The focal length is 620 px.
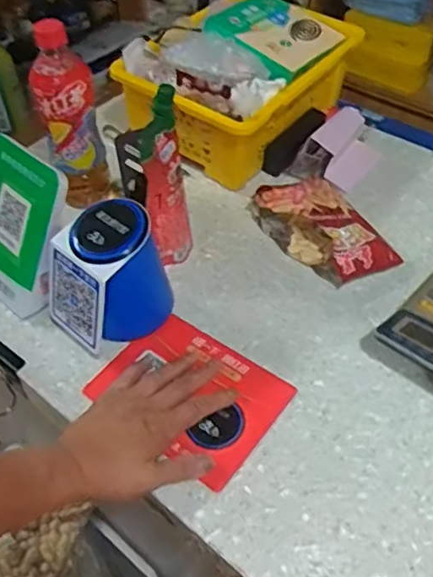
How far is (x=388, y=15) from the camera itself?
56.62 inches

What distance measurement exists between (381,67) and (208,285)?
108.3 centimetres

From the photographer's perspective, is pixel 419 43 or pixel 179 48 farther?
pixel 419 43

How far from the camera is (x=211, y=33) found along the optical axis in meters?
0.74

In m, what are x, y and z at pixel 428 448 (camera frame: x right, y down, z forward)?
(0.178, 0.133, 0.537)

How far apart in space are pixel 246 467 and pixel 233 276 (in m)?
0.22

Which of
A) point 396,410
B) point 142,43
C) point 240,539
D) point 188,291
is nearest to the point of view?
point 240,539

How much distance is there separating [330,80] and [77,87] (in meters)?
0.35

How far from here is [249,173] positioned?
76.5 cm

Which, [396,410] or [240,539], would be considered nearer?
[240,539]

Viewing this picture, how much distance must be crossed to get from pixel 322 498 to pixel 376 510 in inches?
1.63

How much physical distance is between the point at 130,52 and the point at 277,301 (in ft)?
1.19

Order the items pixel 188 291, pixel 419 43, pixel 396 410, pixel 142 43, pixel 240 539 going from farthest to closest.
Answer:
pixel 419 43
pixel 142 43
pixel 188 291
pixel 396 410
pixel 240 539

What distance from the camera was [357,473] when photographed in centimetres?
52.4

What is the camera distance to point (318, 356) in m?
0.60

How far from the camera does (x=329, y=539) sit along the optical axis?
0.49 metres

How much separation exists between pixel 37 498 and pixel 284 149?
537 mm

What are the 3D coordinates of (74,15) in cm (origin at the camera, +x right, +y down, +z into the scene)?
(-38.8, -74.5, 165.7)

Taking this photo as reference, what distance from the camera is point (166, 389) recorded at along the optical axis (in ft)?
1.84

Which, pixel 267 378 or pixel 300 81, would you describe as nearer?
pixel 267 378

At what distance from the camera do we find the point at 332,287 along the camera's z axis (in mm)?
665

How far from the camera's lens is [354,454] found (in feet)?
1.75

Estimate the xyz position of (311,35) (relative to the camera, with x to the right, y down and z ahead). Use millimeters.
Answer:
(127, -335, 809)
